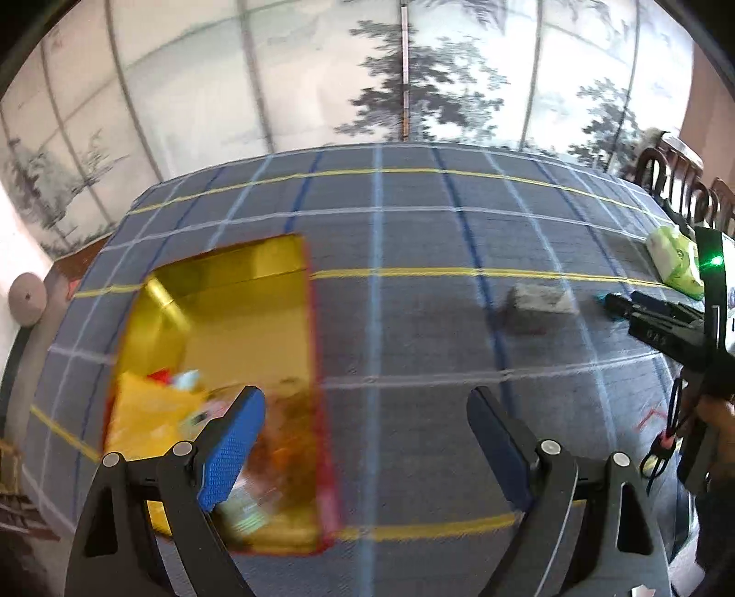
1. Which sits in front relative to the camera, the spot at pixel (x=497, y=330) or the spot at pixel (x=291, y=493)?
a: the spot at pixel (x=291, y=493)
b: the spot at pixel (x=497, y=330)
a
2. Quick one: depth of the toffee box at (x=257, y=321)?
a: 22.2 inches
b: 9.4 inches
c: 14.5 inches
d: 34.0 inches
b
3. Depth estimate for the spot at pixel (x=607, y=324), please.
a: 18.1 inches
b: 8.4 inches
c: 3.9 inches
b
